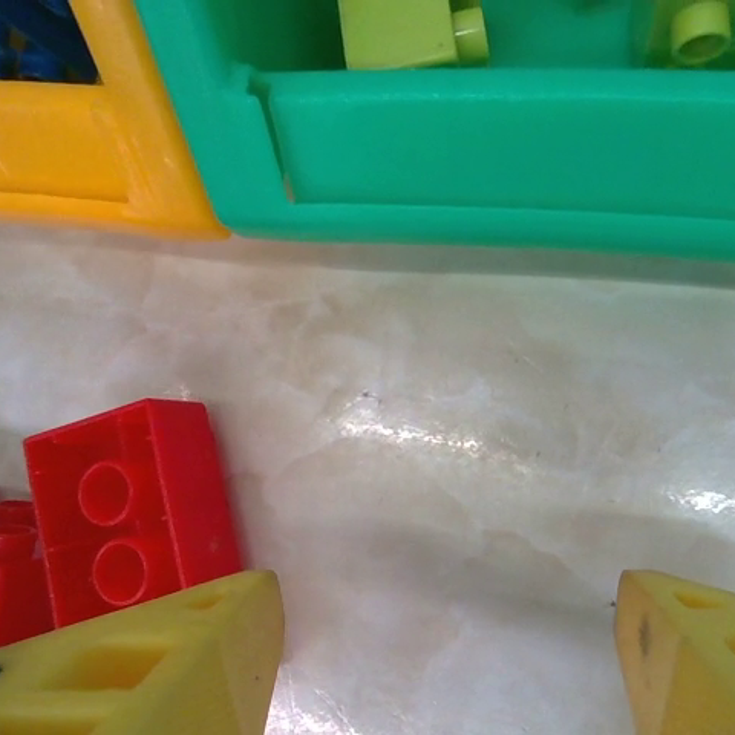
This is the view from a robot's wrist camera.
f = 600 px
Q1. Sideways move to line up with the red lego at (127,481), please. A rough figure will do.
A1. Left by 7 centimeters

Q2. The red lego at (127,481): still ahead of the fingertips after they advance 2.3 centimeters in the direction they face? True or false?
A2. True

